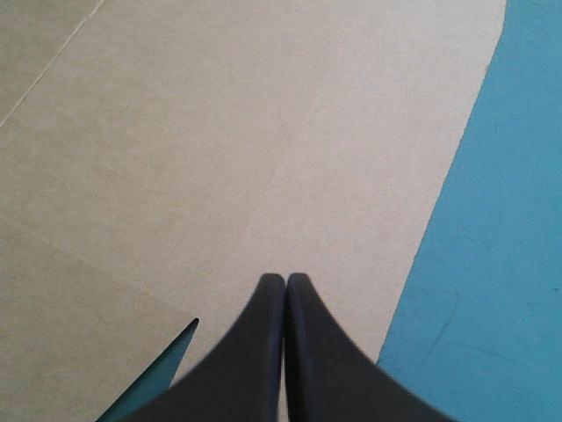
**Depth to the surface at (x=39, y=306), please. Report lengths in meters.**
0.256 m

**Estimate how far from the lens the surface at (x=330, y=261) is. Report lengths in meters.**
0.262 m

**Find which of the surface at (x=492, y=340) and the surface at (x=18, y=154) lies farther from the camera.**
the surface at (x=18, y=154)

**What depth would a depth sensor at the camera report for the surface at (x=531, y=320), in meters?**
0.248 m

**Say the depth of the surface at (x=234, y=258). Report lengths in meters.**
0.264 m

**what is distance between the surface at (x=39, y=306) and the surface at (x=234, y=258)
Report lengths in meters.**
0.116 m

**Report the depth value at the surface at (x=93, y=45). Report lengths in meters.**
0.321 m

